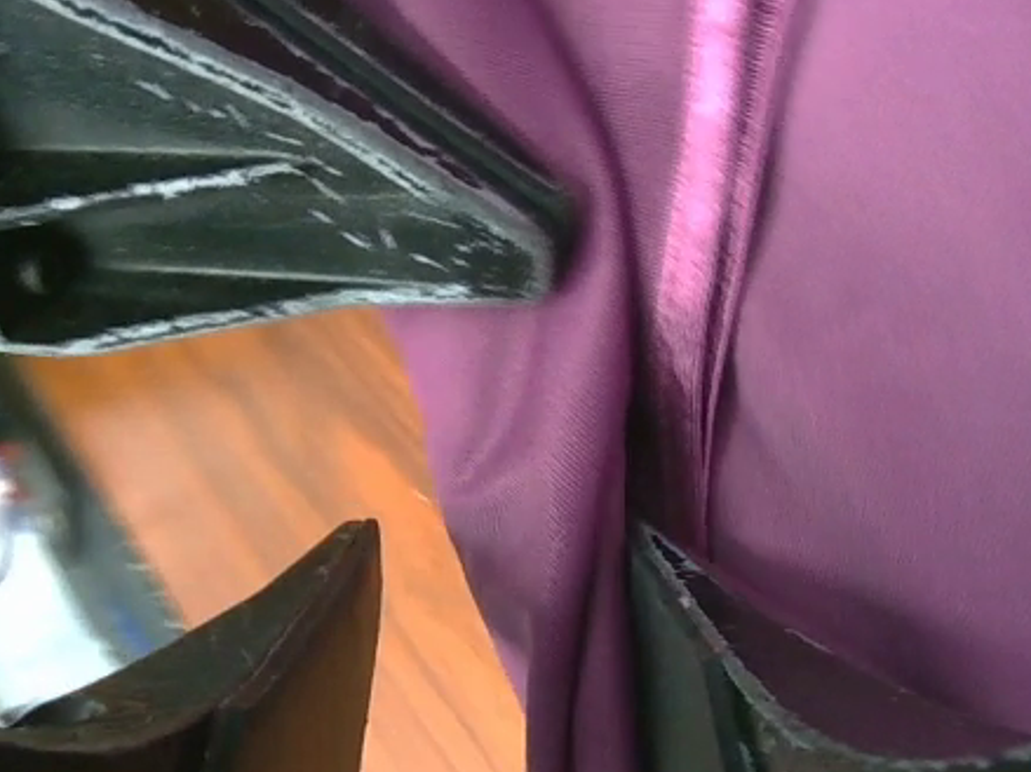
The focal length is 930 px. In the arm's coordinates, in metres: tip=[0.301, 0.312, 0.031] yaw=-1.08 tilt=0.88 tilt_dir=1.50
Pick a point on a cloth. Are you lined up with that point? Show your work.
Cloth: pixel (884, 109)
Where the gripper would land, going straight down: (494, 538)
Offset right in the image ~ 0.045 m
Offset up in the image ~ 0.069 m
Image right, in the arm's axes = (cos(yaw), sin(yaw)) = (cos(-1.08), sin(-1.08)) = (0.471, -0.882)
Image up, in the arm's axes = (-sin(yaw), cos(yaw)) = (0.882, 0.471)
Move = offset right * image right + offset up * image up = 0.045 * (0.471, -0.882) + 0.069 * (0.882, 0.471) = (0.082, -0.007) m
Target = tip + move = (0.301, 0.312) + (0.082, -0.007) = (0.383, 0.305) m
Length of the move = sqrt(0.082**2 + (-0.007)**2) = 0.082 m
Lined up (within 0.02 m)? 0.082 >= 0.02, so no
